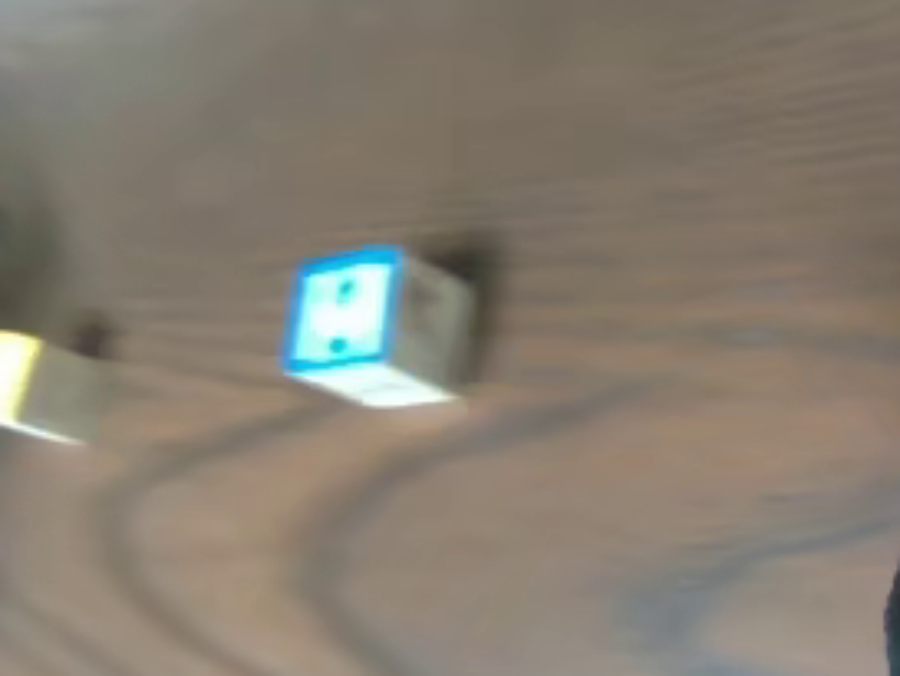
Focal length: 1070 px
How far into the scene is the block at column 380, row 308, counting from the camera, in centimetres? 24.9
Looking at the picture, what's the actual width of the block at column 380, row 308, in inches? 1.8
